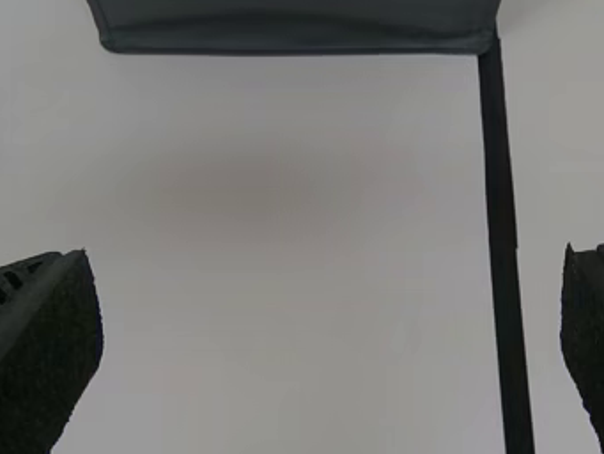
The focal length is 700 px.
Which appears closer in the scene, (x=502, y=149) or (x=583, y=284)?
(x=583, y=284)

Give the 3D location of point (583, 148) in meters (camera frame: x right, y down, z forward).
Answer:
(0.205, -0.058, 0.488)

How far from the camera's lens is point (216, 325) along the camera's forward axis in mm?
450

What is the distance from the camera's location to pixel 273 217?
47.9 centimetres

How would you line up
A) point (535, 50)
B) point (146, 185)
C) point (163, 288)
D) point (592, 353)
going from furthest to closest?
point (535, 50), point (146, 185), point (163, 288), point (592, 353)

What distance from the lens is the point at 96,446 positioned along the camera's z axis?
423mm

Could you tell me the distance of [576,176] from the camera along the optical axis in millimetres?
479

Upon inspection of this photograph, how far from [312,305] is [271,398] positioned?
6.3 cm

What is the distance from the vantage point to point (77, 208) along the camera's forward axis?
490mm

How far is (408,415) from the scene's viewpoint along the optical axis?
16.49 inches

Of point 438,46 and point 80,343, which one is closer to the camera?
point 80,343

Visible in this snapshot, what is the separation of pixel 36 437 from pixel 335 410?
0.339 meters

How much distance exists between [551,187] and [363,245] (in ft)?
0.462

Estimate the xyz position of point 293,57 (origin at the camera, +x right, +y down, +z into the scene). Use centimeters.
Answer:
(-0.6, -12.9, 53.3)

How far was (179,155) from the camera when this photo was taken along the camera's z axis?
0.503m

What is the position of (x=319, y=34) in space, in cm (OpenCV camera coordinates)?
(1.4, -14.2, 51.4)

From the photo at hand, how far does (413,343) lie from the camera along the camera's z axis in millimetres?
437

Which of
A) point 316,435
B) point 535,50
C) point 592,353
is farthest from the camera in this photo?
point 535,50

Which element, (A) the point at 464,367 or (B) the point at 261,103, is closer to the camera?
(A) the point at 464,367

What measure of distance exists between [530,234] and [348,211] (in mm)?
126

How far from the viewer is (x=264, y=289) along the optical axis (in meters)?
0.458

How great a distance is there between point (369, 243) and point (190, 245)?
11.9 centimetres

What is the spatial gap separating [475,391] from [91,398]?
0.766 feet
